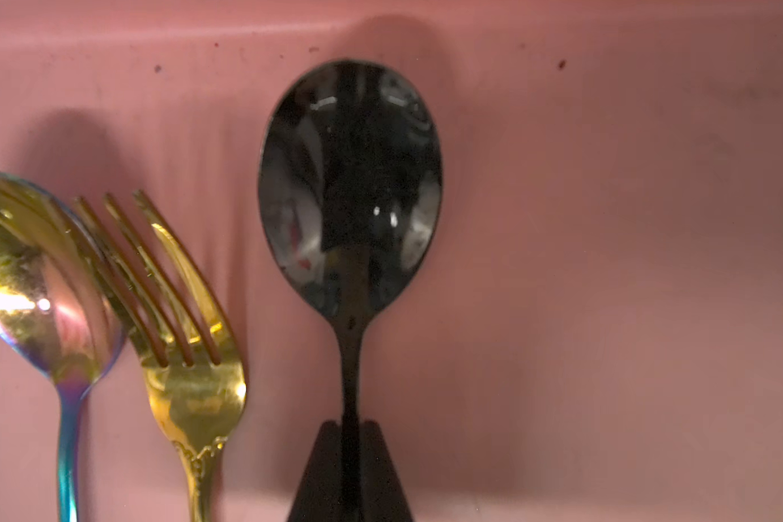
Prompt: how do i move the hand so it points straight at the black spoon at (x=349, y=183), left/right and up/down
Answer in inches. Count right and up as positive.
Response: [0.0, 2.4]

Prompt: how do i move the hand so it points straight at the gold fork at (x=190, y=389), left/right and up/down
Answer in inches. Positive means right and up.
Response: [-1.6, 0.4]

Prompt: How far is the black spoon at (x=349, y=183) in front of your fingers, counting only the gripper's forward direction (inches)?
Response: 0.4

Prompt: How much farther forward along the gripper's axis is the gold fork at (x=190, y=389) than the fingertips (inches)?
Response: 0.2

